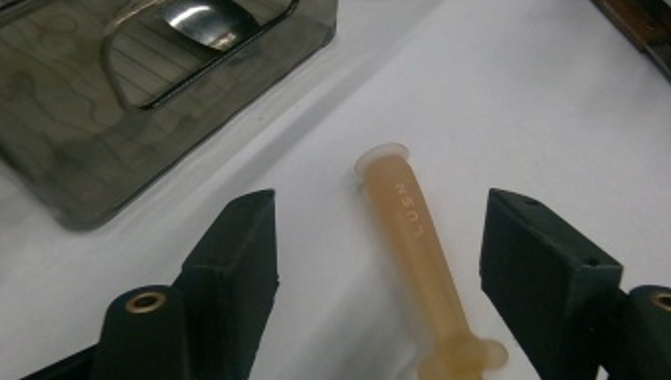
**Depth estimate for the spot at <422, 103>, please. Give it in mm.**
194

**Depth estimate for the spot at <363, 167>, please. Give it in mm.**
172

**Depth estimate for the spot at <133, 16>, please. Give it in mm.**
119

